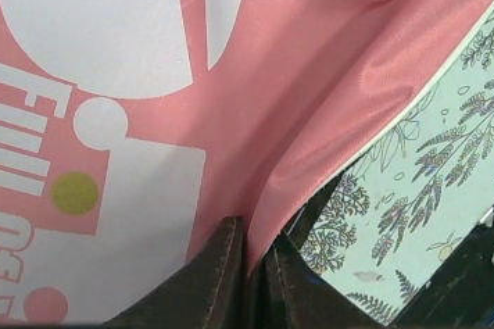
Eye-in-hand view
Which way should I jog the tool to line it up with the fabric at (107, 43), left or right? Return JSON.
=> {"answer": "left"}
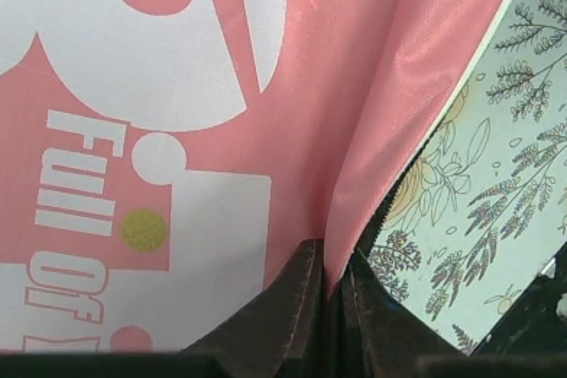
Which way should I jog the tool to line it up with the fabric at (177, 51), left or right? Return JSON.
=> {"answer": "left"}
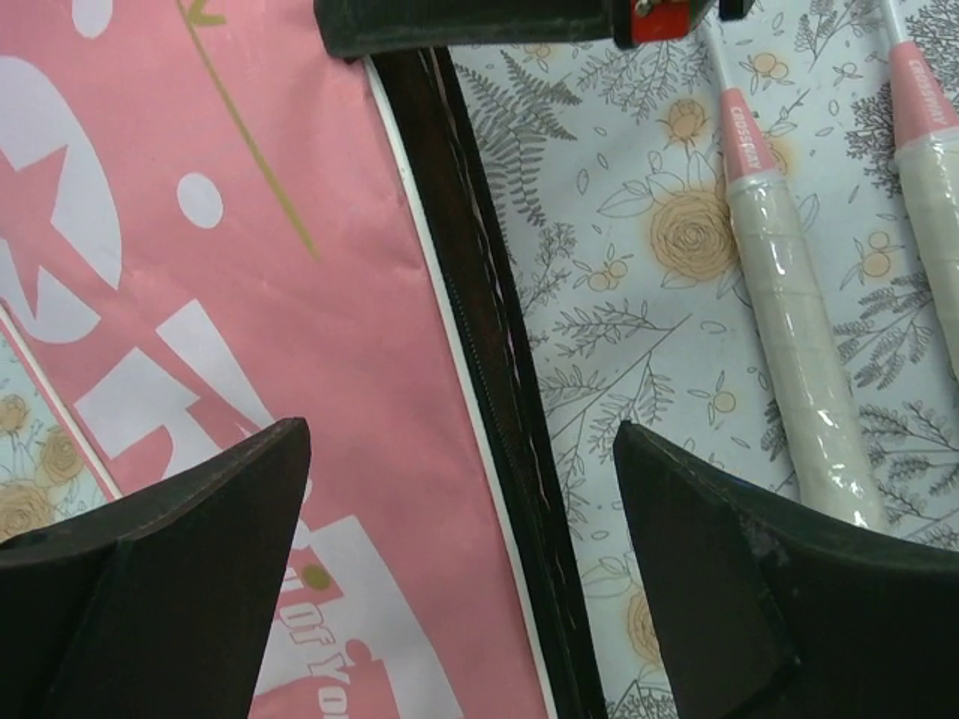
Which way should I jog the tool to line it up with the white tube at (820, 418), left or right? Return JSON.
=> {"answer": "right"}
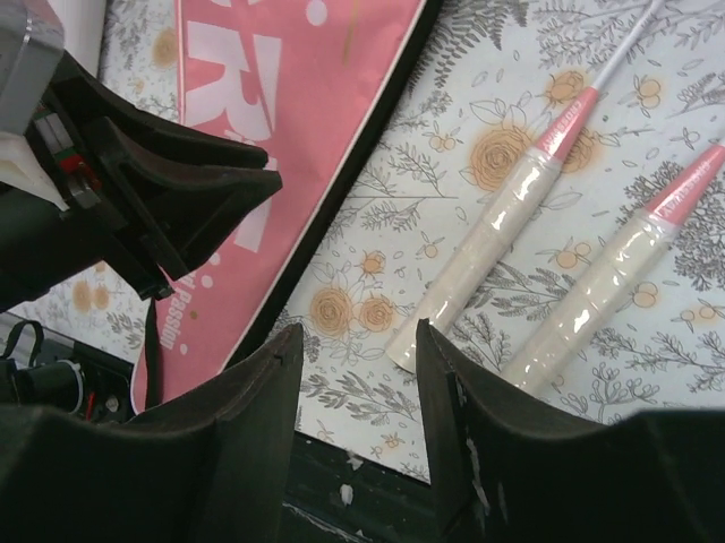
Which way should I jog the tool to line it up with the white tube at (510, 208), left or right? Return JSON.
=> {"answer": "right"}
